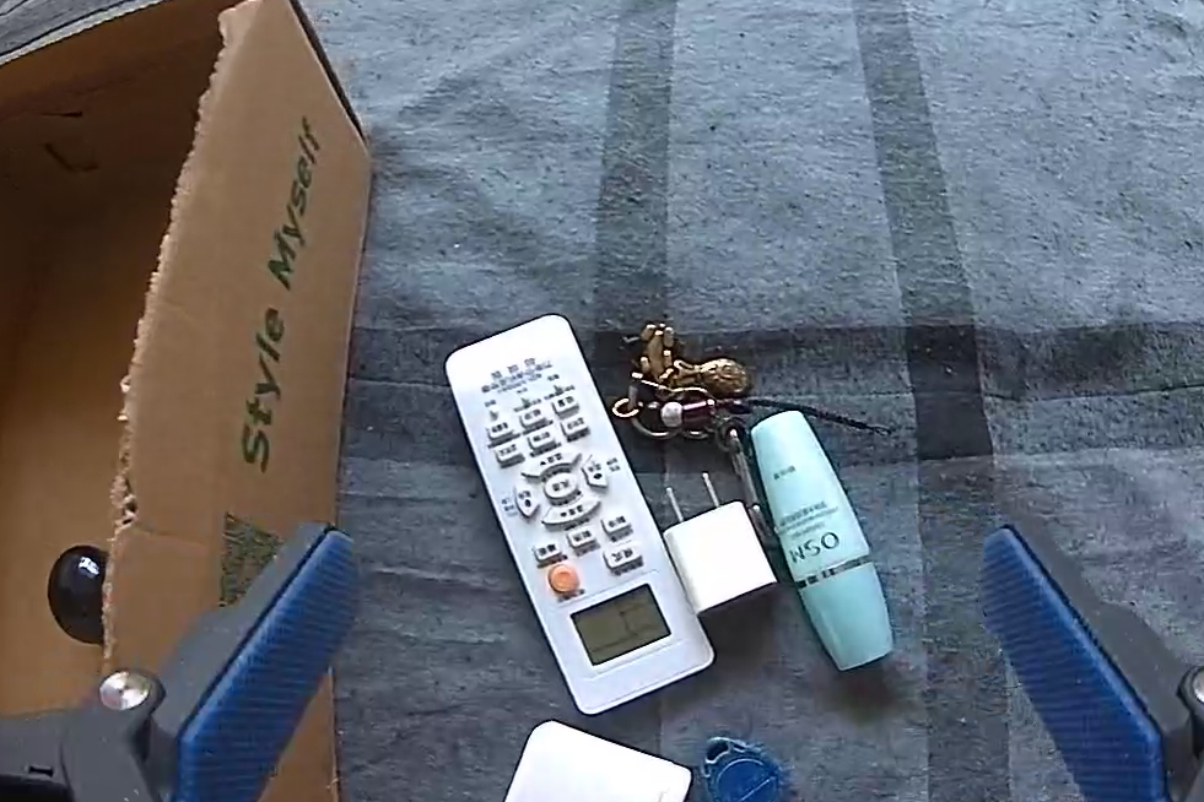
### To slide the cardboard box at pixel (x=98, y=341) to the nearest side edge of the photo, which way should it move, right or left?
Left.

### Is a leftward sweep from the image centre the one that risks meeting the cardboard box at pixel (x=98, y=341)?
Yes.

